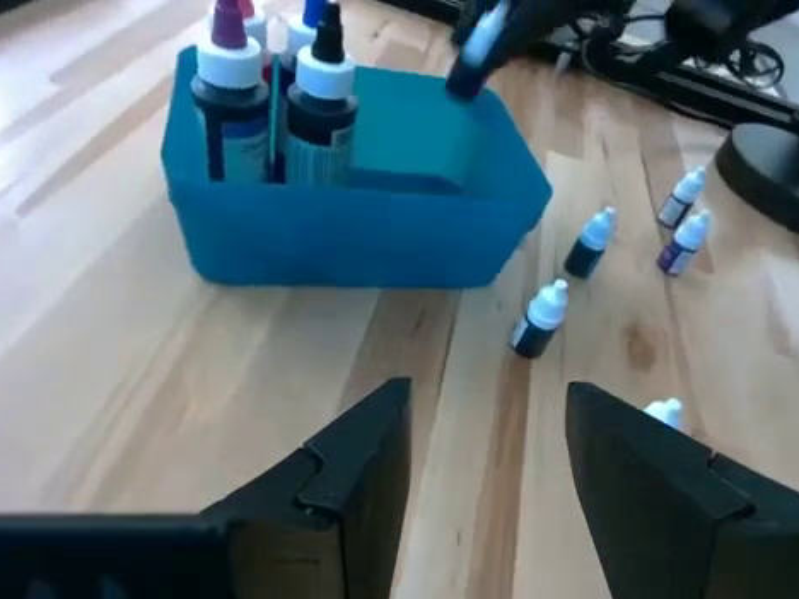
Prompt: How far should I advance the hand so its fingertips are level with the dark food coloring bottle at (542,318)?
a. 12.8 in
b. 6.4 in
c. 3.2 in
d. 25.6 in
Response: b

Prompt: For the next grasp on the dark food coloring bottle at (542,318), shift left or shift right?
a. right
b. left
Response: a

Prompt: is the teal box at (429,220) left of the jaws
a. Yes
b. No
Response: a

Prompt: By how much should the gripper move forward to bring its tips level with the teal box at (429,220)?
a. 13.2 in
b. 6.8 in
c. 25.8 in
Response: b

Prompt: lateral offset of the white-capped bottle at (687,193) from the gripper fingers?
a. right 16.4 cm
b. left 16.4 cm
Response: a

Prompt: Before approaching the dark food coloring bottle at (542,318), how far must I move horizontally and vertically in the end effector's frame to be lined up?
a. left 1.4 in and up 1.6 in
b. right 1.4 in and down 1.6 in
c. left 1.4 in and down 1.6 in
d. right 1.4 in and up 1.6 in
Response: b

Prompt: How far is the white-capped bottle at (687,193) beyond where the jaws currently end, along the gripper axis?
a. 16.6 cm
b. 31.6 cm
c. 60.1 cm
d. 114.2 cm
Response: b

